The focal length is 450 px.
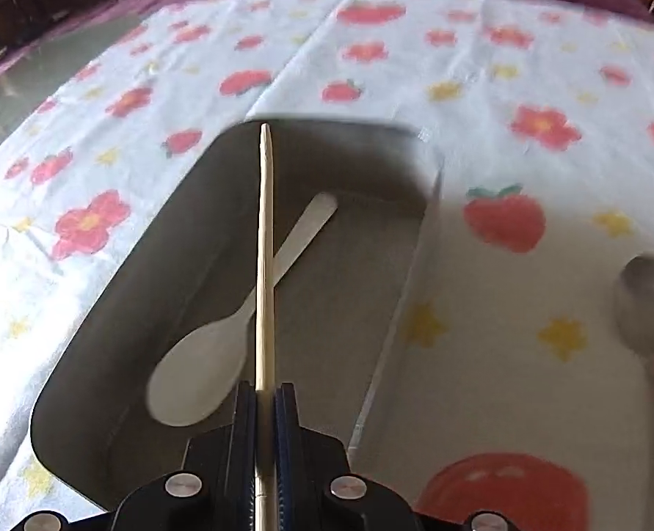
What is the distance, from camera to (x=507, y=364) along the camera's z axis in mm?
191

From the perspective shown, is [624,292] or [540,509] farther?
[624,292]

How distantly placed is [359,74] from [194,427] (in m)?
0.313

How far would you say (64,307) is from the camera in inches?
9.72

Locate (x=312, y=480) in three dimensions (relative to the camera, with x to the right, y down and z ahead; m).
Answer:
(-0.002, 0.043, 0.084)

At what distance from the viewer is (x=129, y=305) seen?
0.190 metres

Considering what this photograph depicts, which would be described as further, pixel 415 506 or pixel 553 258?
pixel 553 258

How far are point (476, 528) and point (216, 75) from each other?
440 mm

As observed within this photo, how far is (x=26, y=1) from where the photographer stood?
4.095 feet

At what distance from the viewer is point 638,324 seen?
187 millimetres

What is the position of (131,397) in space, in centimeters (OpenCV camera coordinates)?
(-9.3, 6.4, 19.6)

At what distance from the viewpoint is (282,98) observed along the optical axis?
36.1 centimetres

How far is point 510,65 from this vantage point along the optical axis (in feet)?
1.171

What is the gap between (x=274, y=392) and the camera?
117 mm

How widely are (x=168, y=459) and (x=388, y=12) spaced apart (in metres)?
0.498

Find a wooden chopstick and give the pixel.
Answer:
(263, 262)

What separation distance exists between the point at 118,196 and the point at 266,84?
0.547 ft

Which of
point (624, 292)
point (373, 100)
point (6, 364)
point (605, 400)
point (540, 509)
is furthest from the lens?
point (373, 100)

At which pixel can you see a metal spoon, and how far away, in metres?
[650,305], 0.187 metres

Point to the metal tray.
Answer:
(121, 319)
